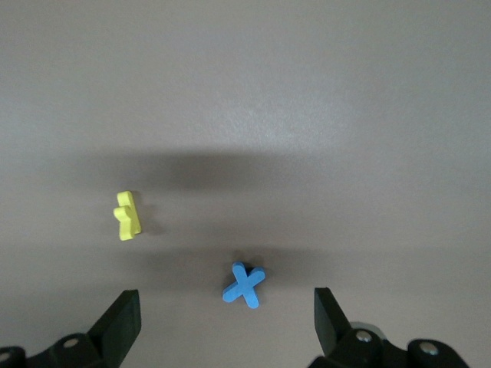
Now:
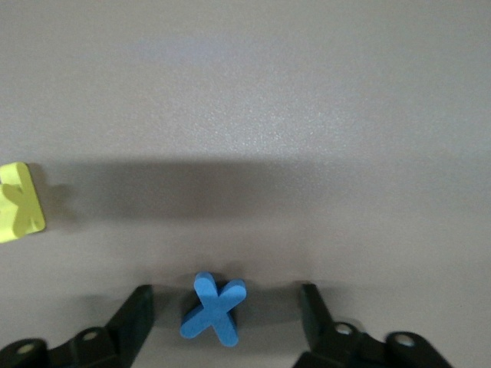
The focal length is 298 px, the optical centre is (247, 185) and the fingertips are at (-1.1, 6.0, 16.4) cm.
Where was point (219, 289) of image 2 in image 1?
[247, 272]
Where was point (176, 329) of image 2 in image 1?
[219, 296]
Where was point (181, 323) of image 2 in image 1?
[223, 293]
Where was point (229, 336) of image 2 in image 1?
[253, 301]
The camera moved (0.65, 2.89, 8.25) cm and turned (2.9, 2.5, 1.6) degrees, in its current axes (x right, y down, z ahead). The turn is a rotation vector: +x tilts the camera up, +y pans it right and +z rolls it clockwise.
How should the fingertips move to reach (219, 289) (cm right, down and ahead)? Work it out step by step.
Same point in image 1: (247, 272)
Lens distortion: small
With the camera's turn undone = (247, 272) rotated by (-2.9, -2.5, -1.6) degrees = (237, 289)
Shift in x = 237 − 219 = 18 px
Pixels from centre = 237 − 247 = -10 px
Depth = (focal length × move right − pixels from centre × move ahead) ÷ shift = (298 × 0.65 − (-10) × 8.25) ÷ 18 = (193.7 − (-82.5)) ÷ 18 = 276.2 ÷ 18 = 15.3 cm
Right of the camera = (x − centre x) × depth ÷ focal length = (219 − 247) × 15.3 ÷ 298 = -1.4 cm
Down from the camera = (y − centre y) × depth ÷ focal length = (289 − 185) × 15.3 ÷ 298 = 5.3 cm
Offset = (right, down, depth) − fingertips = (-1.4, 5.3, 15.3) − (-1.1, 6.0, 16.4) = (-0.3, -0.7, -1.1) cm
Between the fingers? yes
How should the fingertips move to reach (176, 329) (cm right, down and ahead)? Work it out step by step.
Same point in image 1: (219, 296)
Lens distortion: small
With the camera's turn undone = (219, 296) rotated by (-2.9, -2.5, -1.6) degrees = (209, 315)
Shift in x = 209 − 176 = 33 px
Pixels from centre = 209 − 247 = -38 px
Depth = (focal length × move right − pixels from centre × move ahead) ÷ shift = (298 × 0.65 − (-38) × 8.25) ÷ 33 = (193.7 − (-313.5)) ÷ 33 = 507.2 ÷ 33 = 15.4 cm
Right of the camera = (x − centre x) × depth ÷ focal length = (176 − 247) × 15.4 ÷ 298 = -3.7 cm
Down from the camera = (y − centre y) × depth ÷ focal length = (329 − 185) × 15.4 ÷ 298 = 7.4 cm
Offset = (right, down, depth) − fingertips = (-3.7, 7.4, 15.4) − (-1.1, 6.0, 16.4) = (-2.6, 1.4, -1.0) cm
Between the fingers? maybe
